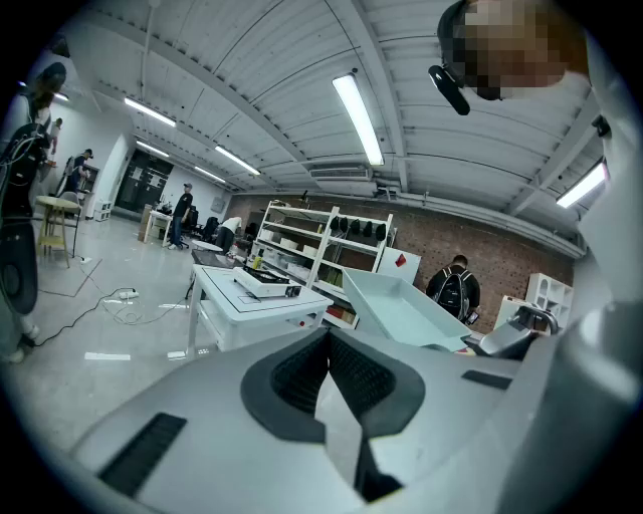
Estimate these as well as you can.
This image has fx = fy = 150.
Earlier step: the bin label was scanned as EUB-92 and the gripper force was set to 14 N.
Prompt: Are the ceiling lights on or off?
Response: The ceiling lights are on.

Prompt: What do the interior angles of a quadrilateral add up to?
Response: 360 degrees

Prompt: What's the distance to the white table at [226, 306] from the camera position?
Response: 1.7 ft.

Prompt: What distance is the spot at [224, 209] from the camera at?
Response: 18.1 ft.

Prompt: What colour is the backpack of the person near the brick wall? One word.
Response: Black

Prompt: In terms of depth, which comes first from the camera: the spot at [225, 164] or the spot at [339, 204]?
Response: The spot at [339, 204].

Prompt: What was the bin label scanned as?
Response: The bin label was scanned as EUB-92.

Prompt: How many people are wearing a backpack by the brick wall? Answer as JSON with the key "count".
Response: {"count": 1}

